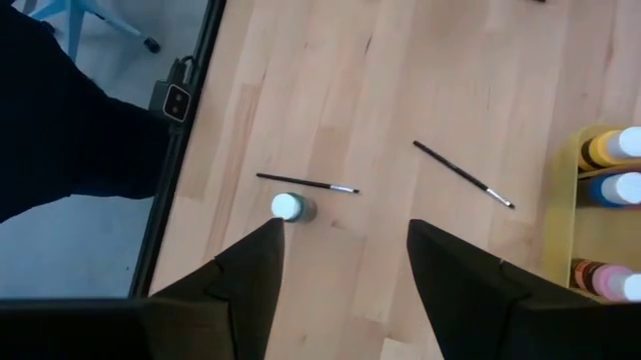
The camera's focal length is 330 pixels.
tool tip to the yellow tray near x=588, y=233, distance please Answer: 394mm from the fingertips.
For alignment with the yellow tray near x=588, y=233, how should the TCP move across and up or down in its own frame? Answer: Move the gripper 295mm to the right and 132mm down.
